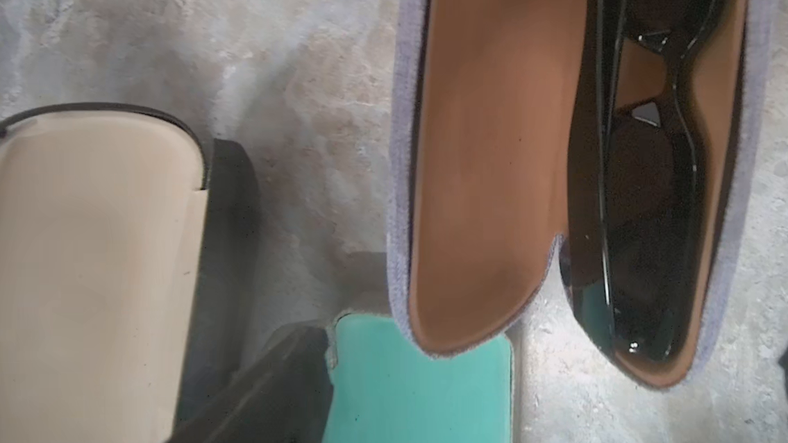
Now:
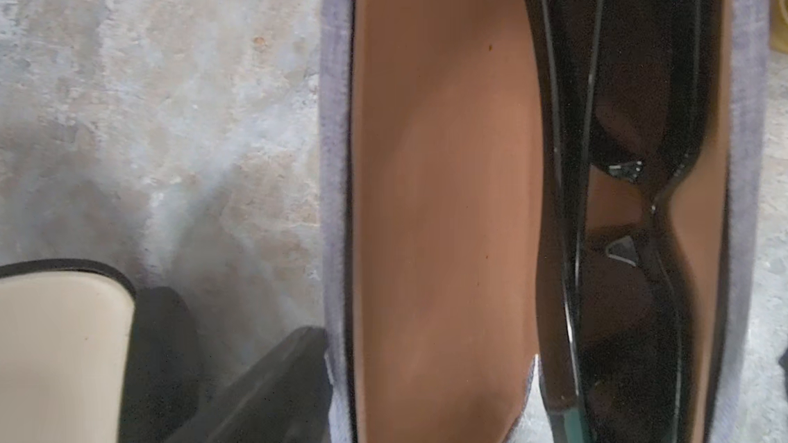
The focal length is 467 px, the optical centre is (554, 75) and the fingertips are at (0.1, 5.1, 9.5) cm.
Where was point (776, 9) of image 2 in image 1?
out of view
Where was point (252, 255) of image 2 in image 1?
[308, 129]
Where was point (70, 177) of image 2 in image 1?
[156, 47]
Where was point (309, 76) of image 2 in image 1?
out of view
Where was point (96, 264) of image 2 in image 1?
[171, 116]
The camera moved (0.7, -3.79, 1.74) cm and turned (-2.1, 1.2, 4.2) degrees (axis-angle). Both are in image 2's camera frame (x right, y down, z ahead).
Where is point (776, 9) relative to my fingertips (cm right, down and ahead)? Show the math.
In image 1: out of view, so can't triangulate
Estimated depth ≈ 12.4 cm
Right of the camera = (x − centre x) × depth / focal length = (776 − 554) × 12.4 / 467 = 5.9 cm
Down from the camera = (y − centre y) × depth / focal length = (9 − 75) × 12.4 / 467 = -1.8 cm
From the fingertips = (right, down, depth) − fingertips = (5.9, -1.8, 12.4) − (0.1, 5.1, 9.5) = (5.8, -6.9, 2.9) cm
If I closed now, would that point be between the fingertips? no
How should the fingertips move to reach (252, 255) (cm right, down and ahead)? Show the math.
In image 1: (308, 129)
Lens distortion: small
Without the rotation = (308, 129) rotated by (2.1, -1.2, -4.2) degrees = (301, 131)
Parallax in y = 131 − 255 = -124 px
Pixels from centre = 131 − 75 = 56 px
Depth = (focal length × move down − pixels from centre × move ahead) / parallax = (467 × (-3.79) − 56 × 1.74) / (-124) = (-1769.93 − 97.44) / (-124) = -1867.37 / (-124) = 15.1 cm
Right of the camera ≈ -9.8 cm
Down from the camera ≈ 5.4 cm
From the fingertips = (right, down, depth) − fingertips = (-9.8, 5.4, 15.1) − (0.1, 5.1, 9.5) = (-9.9, 0.3, 5.6) cm
If I closed now, would that point be between the fingertips? no
